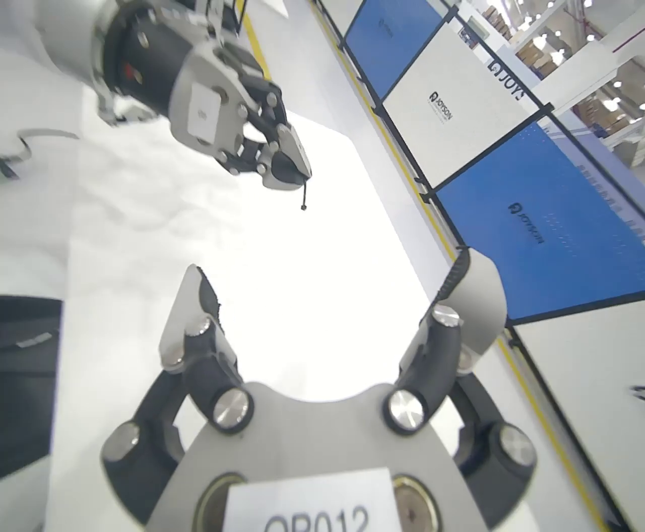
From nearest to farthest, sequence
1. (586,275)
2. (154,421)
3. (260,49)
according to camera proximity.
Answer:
(154,421)
(586,275)
(260,49)

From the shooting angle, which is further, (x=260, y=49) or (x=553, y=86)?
(x=553, y=86)

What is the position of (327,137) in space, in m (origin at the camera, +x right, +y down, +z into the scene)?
(0.004, -0.326, 0.631)

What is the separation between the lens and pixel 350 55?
3201 millimetres

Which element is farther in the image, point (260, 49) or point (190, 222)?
point (260, 49)

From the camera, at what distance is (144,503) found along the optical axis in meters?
0.052

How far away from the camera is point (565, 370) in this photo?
5.341ft

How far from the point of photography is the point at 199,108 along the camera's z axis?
6.43 inches

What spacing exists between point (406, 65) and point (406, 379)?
347.0cm

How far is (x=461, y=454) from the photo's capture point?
67 mm

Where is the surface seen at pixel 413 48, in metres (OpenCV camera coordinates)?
(0.971, -2.306, 2.523)

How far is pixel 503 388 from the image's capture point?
1608 mm

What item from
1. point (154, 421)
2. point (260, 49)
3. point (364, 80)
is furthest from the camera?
point (364, 80)

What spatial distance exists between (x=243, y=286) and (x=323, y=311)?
128 mm

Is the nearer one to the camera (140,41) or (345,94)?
(140,41)

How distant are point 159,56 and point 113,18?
24 mm

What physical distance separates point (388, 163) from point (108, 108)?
252.8cm

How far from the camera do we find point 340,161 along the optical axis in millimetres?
609

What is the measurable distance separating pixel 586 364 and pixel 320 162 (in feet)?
7.474

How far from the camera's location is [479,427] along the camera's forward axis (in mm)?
69

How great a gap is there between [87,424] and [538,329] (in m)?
2.455

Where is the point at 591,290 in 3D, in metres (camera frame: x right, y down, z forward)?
(1.808, 0.246, 1.543)

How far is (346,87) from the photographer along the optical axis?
276.5cm
